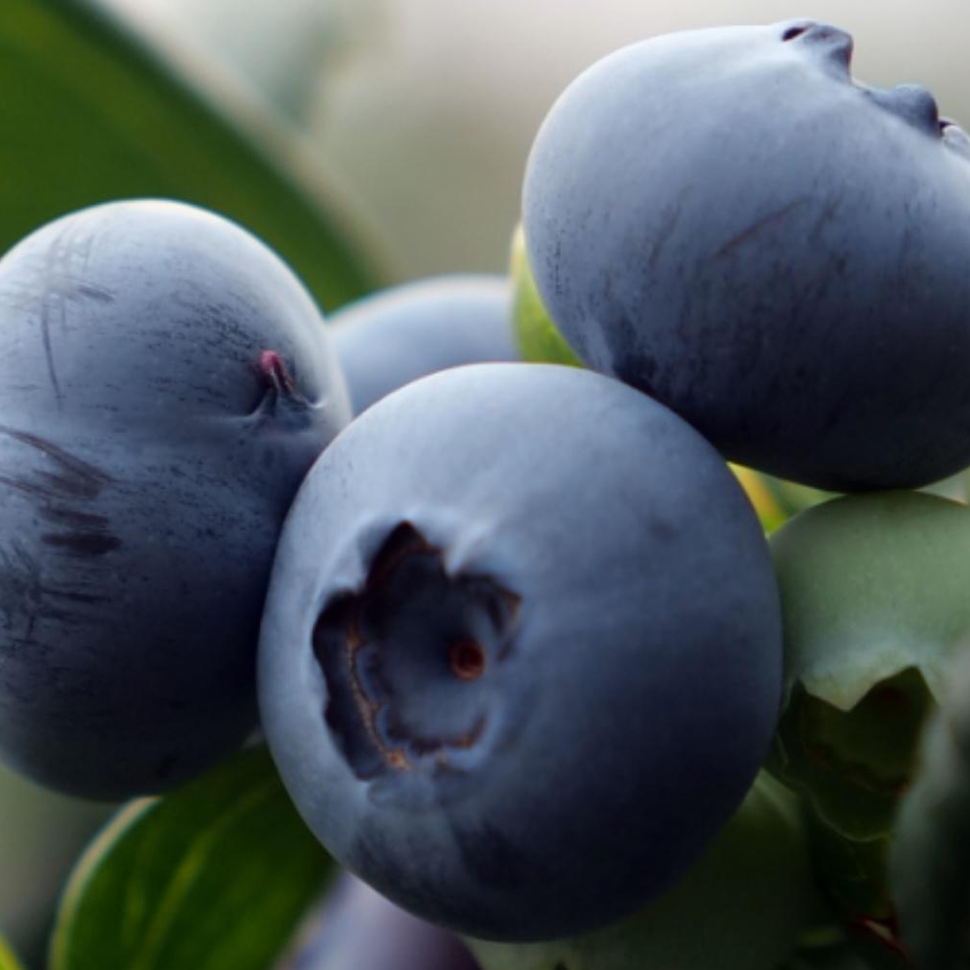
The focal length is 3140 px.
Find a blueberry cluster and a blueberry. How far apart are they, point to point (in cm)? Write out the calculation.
Blueberry cluster: at (545, 713), depth ~ 7.9 cm
Blueberry: at (108, 488), depth ~ 8.4 cm
Gap in the image plane ~ 1.3 cm
Depth gap = 8.4 - 7.9 = 0.5 cm
Distance = sqrt(gap in the image plane**2 + depth gap**2) = sqrt(1.3**2 + 0.5**2) = 1.4 cm
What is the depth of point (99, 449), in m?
0.084
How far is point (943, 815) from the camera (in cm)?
7.2
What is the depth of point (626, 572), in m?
0.079
